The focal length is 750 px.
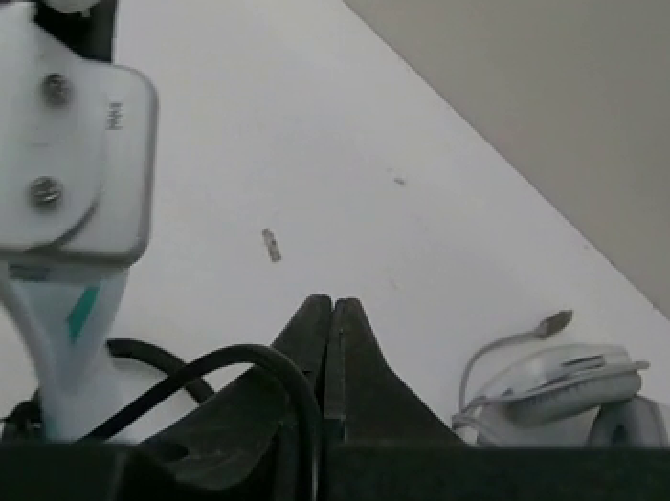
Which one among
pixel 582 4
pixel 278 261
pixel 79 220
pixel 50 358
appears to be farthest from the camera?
pixel 582 4

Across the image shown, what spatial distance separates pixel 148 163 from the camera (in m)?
0.149

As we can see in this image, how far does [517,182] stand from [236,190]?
12.83 inches

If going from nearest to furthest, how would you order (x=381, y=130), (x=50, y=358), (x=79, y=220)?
1. (x=79, y=220)
2. (x=50, y=358)
3. (x=381, y=130)

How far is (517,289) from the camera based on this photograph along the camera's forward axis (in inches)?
28.60

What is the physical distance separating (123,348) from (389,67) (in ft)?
1.472

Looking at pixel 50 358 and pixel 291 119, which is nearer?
pixel 50 358

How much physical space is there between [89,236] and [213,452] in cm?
7.6

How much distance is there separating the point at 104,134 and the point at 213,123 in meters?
0.537

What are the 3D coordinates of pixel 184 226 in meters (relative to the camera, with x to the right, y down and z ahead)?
(-0.120, -0.020, 0.605)

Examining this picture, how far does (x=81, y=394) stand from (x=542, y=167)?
0.651 meters

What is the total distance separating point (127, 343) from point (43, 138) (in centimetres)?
39.5

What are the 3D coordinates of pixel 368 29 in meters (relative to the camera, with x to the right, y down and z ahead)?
(0.037, -0.248, 0.830)

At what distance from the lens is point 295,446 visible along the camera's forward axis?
79 mm

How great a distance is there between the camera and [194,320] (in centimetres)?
56.9

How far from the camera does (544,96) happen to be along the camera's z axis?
74.6 centimetres

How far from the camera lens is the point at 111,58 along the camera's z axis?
0.149 meters

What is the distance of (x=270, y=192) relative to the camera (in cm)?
65.9

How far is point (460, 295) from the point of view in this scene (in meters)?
0.693

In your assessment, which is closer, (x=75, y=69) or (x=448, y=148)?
(x=75, y=69)

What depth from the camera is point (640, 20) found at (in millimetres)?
646

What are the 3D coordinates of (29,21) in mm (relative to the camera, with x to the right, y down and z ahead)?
(-56, -42, 138)

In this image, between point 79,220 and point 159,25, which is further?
point 159,25
